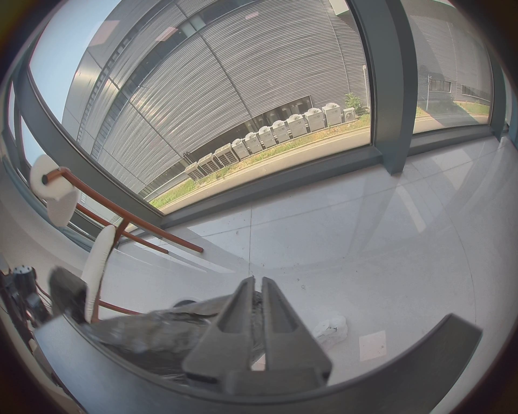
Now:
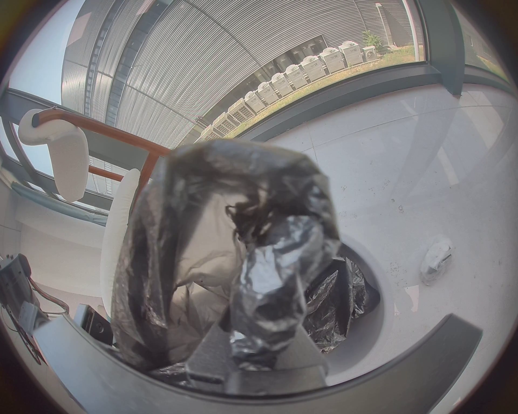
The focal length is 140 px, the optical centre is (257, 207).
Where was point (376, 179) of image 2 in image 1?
[288, 261]
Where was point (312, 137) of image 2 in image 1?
[251, 216]
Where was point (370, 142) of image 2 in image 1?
[292, 228]
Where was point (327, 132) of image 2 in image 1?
[263, 214]
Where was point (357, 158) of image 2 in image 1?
[278, 242]
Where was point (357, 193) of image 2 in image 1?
[271, 271]
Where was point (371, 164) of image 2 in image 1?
[287, 248]
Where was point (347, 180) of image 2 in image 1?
[266, 259]
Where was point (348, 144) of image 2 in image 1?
[275, 228]
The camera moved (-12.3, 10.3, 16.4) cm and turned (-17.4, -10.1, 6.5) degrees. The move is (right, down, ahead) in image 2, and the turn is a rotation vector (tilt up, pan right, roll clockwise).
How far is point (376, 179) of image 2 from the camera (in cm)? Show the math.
In image 1: (288, 261)
Lens distortion: too large to triangulate
Depth by eye: about 30.7 cm
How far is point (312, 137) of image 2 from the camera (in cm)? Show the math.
In image 1: (251, 216)
Lens distortion: too large to triangulate
Depth by eye: about 46.9 cm
